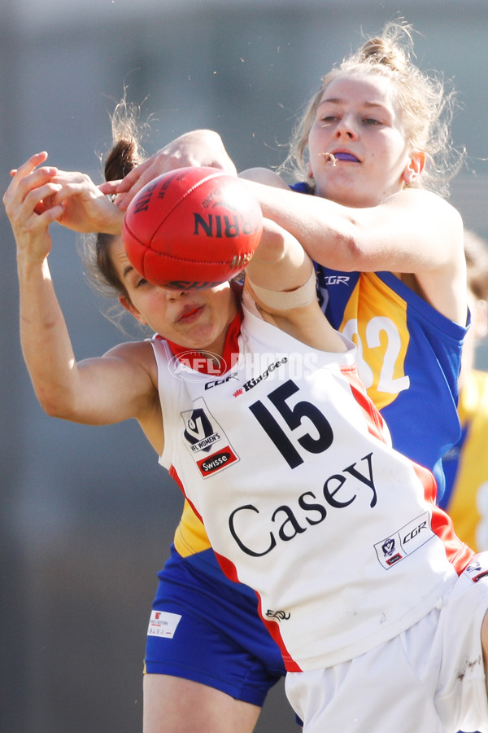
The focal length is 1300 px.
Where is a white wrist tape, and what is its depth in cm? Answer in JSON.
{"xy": [287, 295], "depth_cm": 187.5}
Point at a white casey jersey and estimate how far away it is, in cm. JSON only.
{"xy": [307, 496], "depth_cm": 189.0}
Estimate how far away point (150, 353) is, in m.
2.04
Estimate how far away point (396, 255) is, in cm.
198.6
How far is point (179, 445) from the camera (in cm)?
197.5
